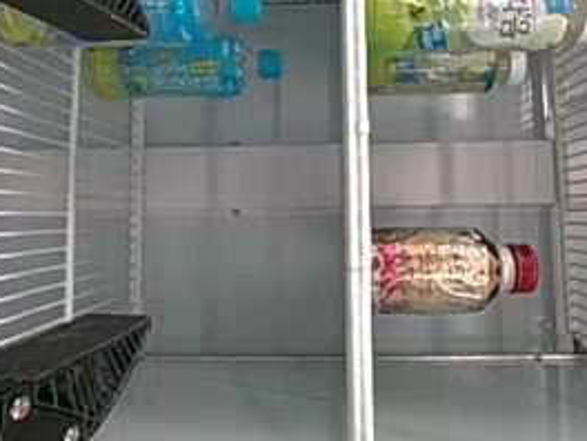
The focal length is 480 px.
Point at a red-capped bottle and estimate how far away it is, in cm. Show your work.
Location: (445, 270)
Edges: (456, 230), (456, 312)
Size in pixels = 312 - 230 = 82 px
Actual size ~ 6.0 cm
Distance = focal length * actual size / size in pixels = 480 * 6.0 / 82 = 35.1 cm
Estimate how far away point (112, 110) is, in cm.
64.8
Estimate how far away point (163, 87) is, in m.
0.51
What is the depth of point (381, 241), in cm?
35.9
